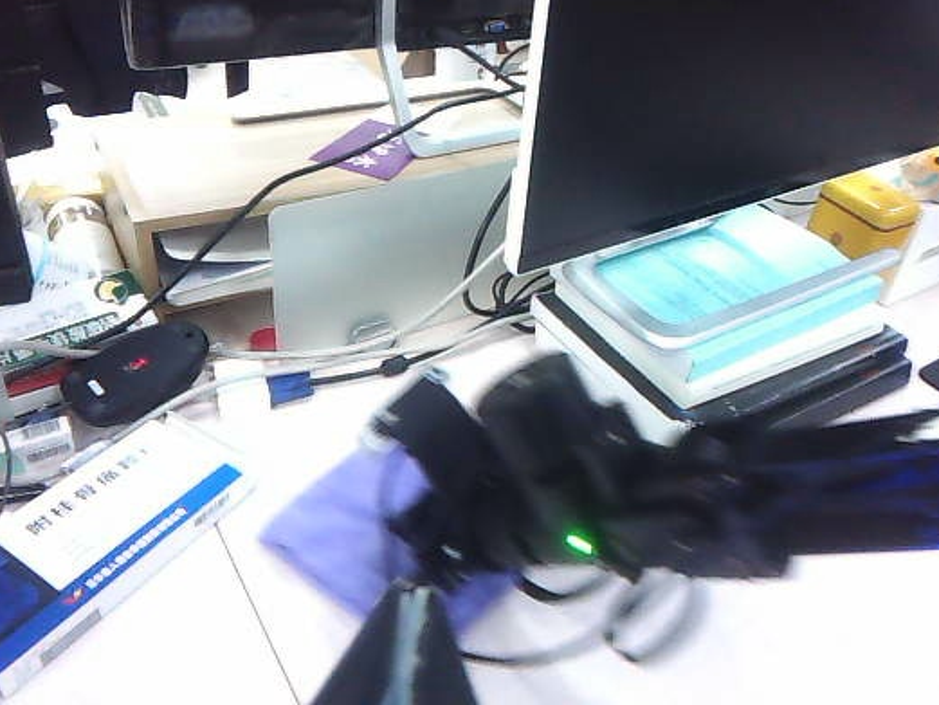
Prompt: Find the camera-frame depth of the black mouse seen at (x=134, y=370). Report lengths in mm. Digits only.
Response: 645

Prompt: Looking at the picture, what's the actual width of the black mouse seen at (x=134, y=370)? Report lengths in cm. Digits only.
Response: 6.6

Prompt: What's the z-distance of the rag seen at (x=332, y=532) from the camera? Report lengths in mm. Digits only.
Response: 577

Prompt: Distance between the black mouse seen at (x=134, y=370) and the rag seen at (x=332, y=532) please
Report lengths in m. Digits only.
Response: 0.211

